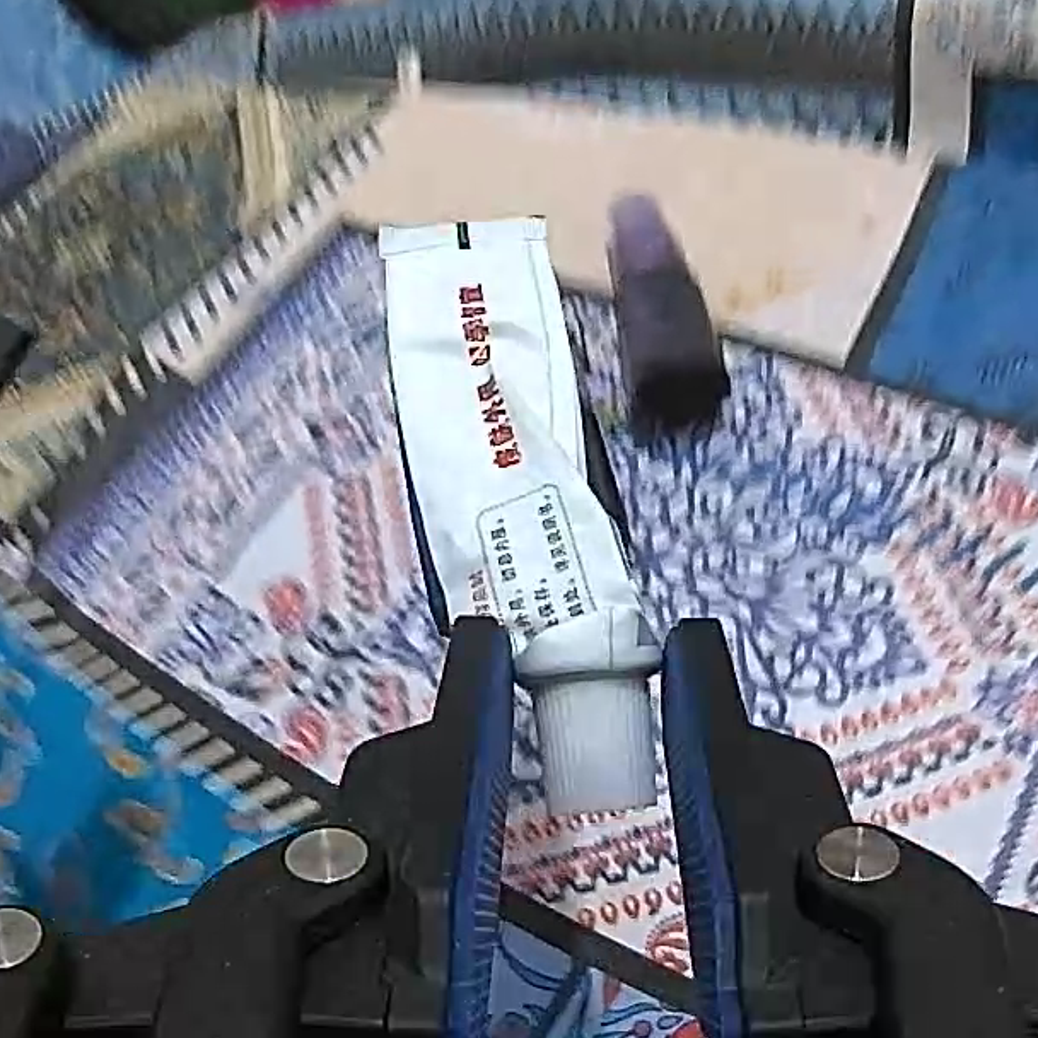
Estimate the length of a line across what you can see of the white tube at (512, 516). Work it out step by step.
True size ~ 2.3 cm
Endpoints: (426, 541), (595, 493)
Apparent size = sqrt((595 - 426)**2 + (541 - 493)**2) = 176 px
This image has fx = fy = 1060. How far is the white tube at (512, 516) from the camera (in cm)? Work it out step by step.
Distance from the camera = focal length * true size / apparent size = 1060 * 2.3 / 176 = 13.9 cm
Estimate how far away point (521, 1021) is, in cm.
19.0
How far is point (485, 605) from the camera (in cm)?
12.7
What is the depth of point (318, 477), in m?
0.29
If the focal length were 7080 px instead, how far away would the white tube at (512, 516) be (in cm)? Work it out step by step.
Distance from the camera = focal length * true size / apparent size = 7080 * 2.3 / 176 = 92.5 cm
